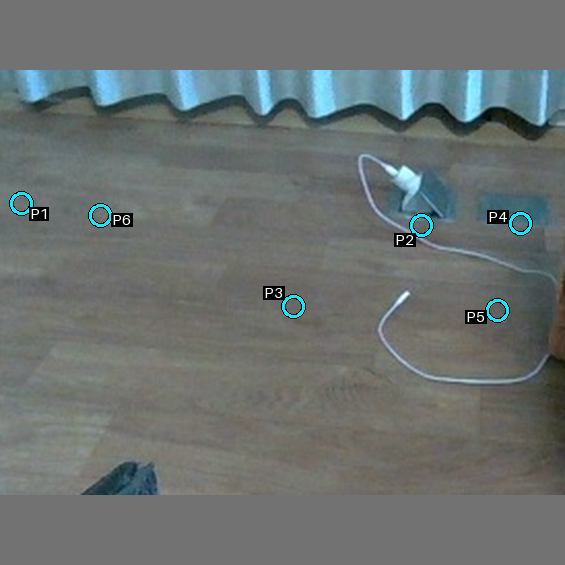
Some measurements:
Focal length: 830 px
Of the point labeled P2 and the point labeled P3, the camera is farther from the point labeled P2.
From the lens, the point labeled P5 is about 1.10 metres away.
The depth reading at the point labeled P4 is 1.31 metres.
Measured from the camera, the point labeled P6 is 1.38 metres away.
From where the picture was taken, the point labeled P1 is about 1.42 metres away.
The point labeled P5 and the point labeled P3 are 0.28 metres apart.
